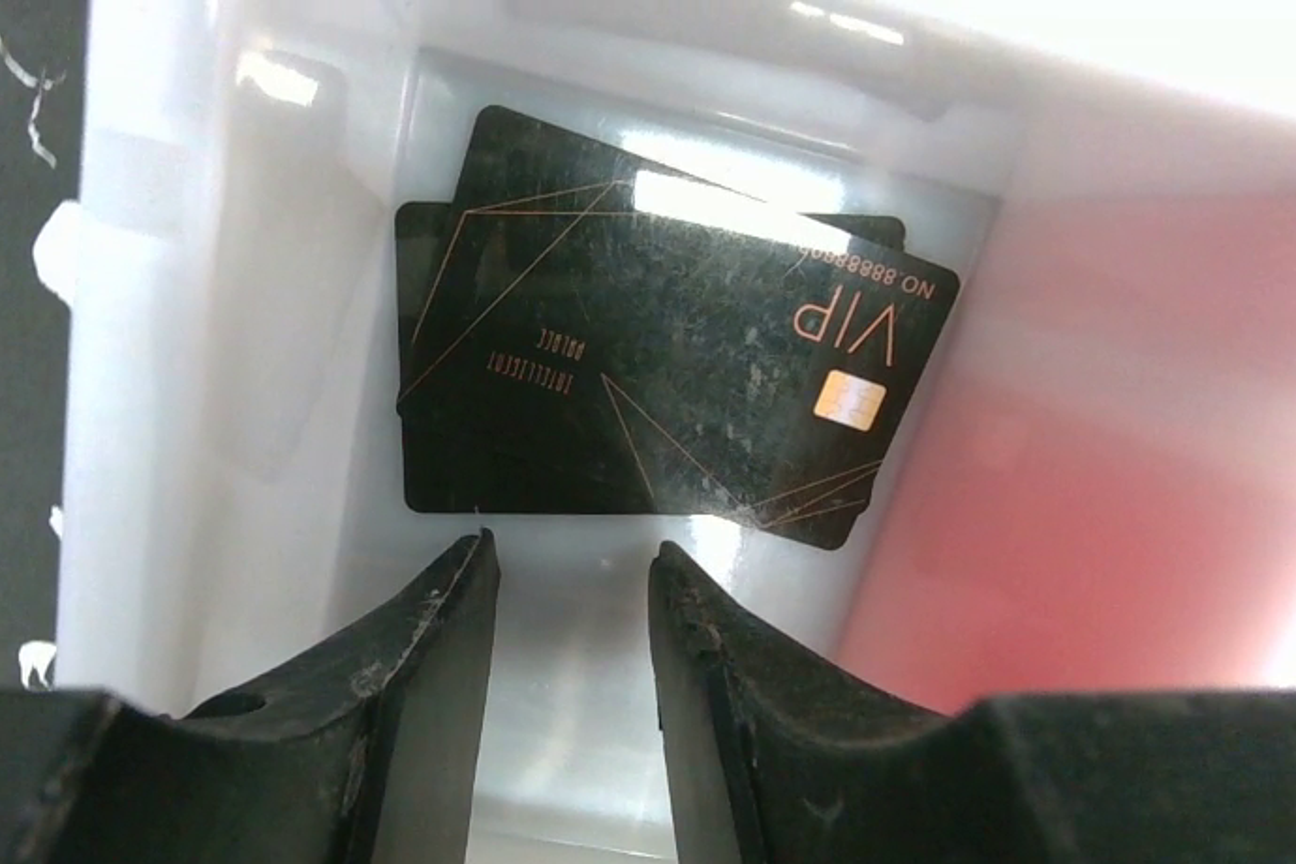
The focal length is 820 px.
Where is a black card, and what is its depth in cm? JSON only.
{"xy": [673, 346], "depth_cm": 13.8}
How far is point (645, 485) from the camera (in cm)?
14.6
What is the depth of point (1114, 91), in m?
0.126
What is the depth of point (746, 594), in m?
0.154
